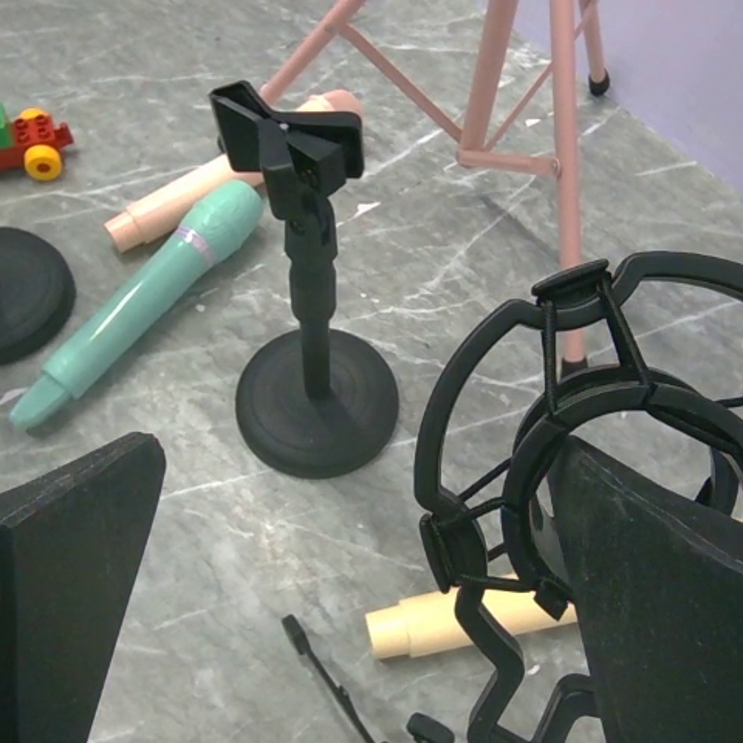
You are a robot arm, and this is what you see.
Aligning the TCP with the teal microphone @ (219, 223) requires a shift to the left.
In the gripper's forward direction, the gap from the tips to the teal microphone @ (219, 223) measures 12.4 inches.
